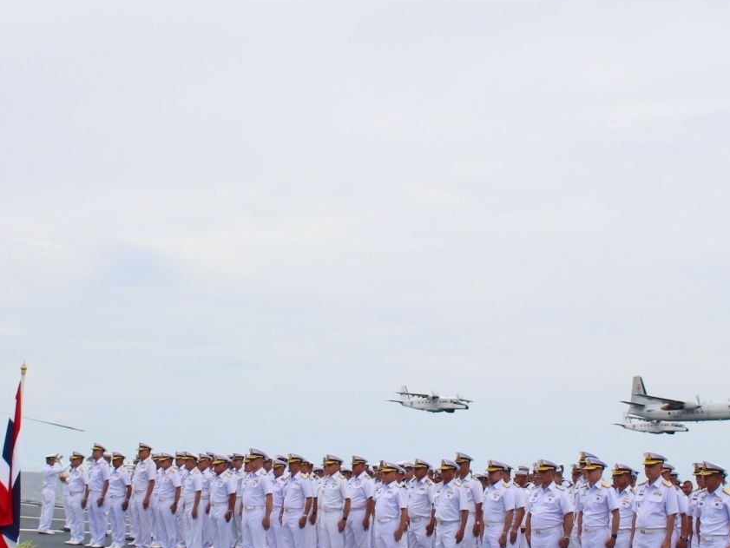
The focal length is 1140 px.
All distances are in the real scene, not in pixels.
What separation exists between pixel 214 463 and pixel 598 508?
8159 mm

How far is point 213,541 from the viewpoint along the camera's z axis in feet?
70.3

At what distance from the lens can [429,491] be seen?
57.6ft

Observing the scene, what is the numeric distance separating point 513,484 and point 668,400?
54910mm

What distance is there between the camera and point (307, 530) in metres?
19.5

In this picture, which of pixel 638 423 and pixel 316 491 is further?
pixel 638 423

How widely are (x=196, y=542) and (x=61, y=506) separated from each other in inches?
879

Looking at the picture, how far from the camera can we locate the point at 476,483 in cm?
1689

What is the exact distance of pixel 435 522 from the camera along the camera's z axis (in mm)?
17250

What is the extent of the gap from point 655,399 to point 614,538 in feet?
187

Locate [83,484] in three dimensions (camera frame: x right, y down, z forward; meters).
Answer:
(-6.04, 4.50, 24.16)

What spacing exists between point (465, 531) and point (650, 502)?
12.4 ft

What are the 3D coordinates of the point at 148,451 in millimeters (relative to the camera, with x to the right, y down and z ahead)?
(-4262, 3485, 22235)

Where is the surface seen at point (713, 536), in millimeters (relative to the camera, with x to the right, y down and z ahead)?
(3993, 3016, 13381)

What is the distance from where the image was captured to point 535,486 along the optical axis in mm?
16418

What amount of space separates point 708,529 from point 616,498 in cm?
150

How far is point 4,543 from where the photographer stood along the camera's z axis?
11979mm

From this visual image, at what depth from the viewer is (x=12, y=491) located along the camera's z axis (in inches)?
467

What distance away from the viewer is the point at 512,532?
15891mm
